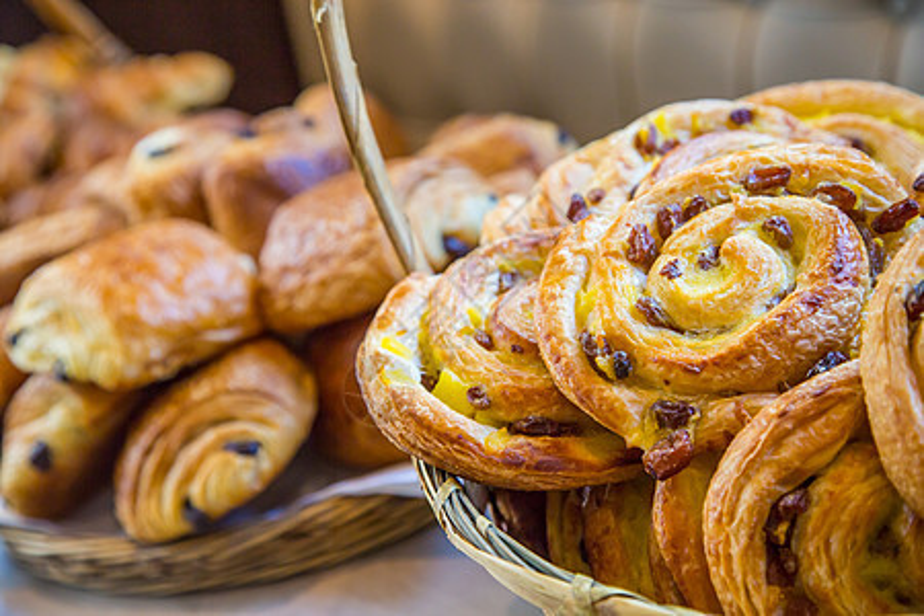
### Next, the distance between the flaky puff pastry at (645, 159) and the golden brown pastry at (717, 292). Give it in cm. A rough figure will do. Number only.
9

### distance from camera to the golden brown pastry at (717, 292)? Give it in cm. A rough figure will do. Number only.
38

### Which one is more in the foreground, point (116, 434) or point (524, 358)?
point (524, 358)

### Does the camera see point (859, 286) from a shorter distance than the flaky puff pastry at (645, 159)?
Yes.

